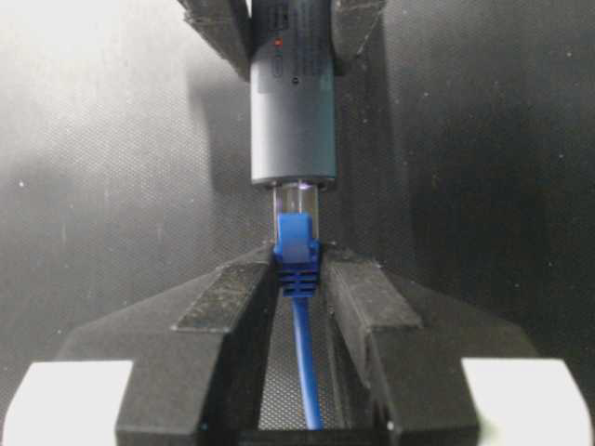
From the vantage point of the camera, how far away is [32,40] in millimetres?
220

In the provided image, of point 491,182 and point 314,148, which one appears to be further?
point 491,182

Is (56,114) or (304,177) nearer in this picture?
(304,177)

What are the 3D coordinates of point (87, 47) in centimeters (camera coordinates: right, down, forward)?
(-7.4, -6.6, 21.7)

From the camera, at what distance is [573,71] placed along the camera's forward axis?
0.196m

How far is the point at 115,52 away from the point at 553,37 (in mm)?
150

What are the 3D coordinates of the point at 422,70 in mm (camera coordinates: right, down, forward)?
(43, -54, 202)

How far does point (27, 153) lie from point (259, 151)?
104mm

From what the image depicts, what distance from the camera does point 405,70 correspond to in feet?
0.665

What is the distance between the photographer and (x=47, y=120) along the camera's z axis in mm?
215

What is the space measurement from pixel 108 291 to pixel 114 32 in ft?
0.303

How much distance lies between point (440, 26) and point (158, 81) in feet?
0.323

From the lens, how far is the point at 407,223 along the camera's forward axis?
0.195 metres

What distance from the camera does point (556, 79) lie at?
19.6cm

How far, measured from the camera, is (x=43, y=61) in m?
0.218

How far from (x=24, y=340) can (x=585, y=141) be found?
0.195 metres

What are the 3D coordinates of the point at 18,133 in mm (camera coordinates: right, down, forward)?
(-98, -35, 215)

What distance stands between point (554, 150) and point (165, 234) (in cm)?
13.0

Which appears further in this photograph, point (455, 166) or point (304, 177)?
point (455, 166)

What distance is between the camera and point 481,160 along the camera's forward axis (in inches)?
7.69

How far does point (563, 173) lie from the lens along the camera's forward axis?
19.2 centimetres
